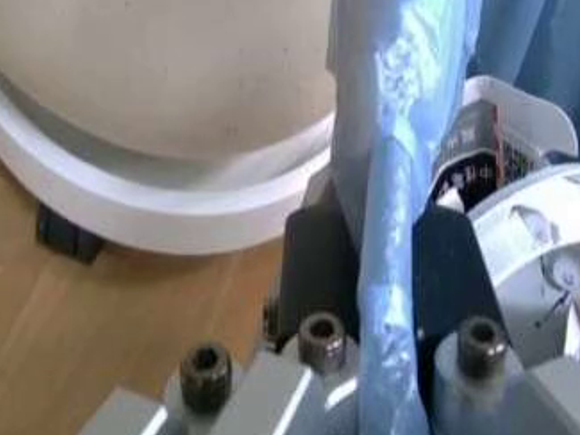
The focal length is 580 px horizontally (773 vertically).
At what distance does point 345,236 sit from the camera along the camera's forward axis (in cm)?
12.1

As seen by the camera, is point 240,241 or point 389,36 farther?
point 240,241

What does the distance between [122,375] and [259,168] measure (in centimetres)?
17.7

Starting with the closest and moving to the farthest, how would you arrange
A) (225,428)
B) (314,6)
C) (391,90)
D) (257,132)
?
(225,428), (391,90), (314,6), (257,132)

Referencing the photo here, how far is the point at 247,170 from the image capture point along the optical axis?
46.4 cm

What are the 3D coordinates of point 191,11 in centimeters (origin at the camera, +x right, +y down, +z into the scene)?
(-5.1, -8.1, 30.3)

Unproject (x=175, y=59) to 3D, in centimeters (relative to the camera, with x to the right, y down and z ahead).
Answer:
(-6.3, -6.6, 32.3)

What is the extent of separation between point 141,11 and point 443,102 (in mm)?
222

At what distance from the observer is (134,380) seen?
1.640 feet

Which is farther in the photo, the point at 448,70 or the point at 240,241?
the point at 240,241

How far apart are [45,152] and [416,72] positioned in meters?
0.396

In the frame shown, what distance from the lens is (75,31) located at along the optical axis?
315mm

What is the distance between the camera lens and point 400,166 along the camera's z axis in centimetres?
10.4

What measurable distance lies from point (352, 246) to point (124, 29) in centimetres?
23.0

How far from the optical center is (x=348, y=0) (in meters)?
0.120

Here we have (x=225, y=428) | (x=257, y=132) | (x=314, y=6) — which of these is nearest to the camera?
(x=225, y=428)

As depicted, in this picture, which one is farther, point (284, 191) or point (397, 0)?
point (284, 191)

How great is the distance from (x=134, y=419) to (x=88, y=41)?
269 mm

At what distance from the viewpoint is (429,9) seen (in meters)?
0.112

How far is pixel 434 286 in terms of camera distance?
11.0 centimetres

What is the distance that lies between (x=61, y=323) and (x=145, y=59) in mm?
255

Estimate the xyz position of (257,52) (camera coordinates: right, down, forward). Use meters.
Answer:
(-0.018, -0.071, 0.330)

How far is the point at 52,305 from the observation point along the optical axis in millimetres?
513
